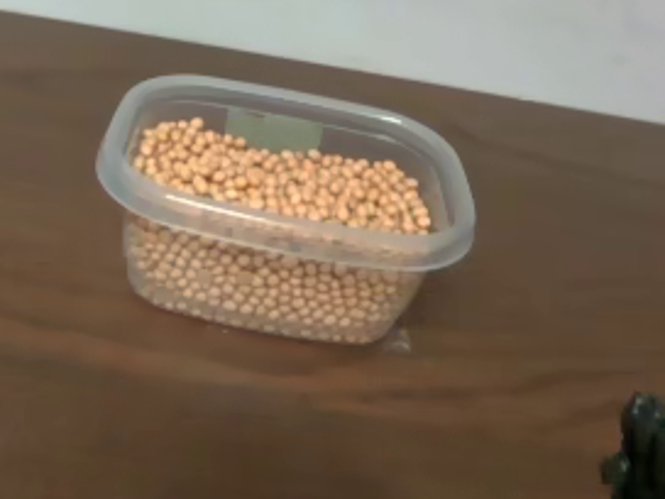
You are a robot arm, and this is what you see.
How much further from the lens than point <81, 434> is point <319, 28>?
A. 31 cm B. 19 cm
A.
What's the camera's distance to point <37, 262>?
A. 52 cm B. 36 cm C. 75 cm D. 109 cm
B.
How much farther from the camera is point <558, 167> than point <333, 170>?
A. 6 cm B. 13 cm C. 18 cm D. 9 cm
C.
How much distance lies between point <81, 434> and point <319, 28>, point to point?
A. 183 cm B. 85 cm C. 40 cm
C.
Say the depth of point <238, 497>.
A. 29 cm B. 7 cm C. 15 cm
A.
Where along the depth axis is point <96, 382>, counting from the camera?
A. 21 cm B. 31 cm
B.
